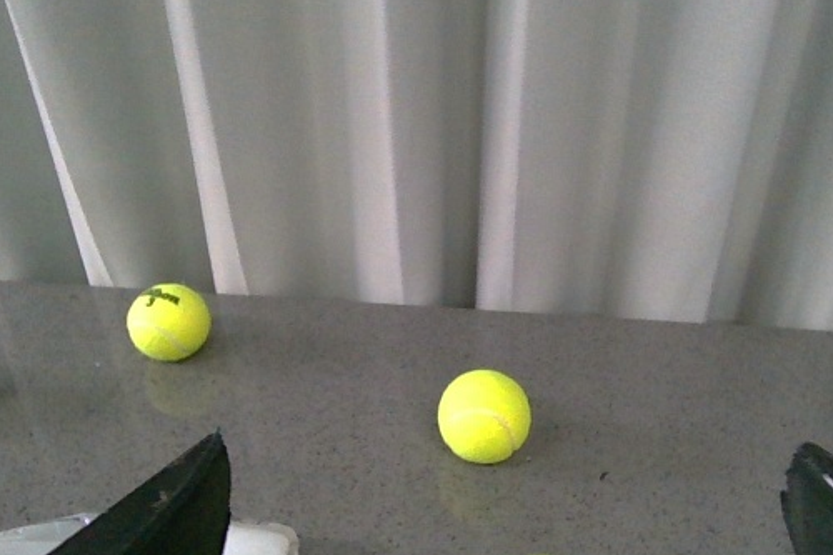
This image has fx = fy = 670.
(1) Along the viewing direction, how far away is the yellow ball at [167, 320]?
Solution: 0.572 meters
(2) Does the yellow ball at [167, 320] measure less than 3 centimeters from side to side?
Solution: No
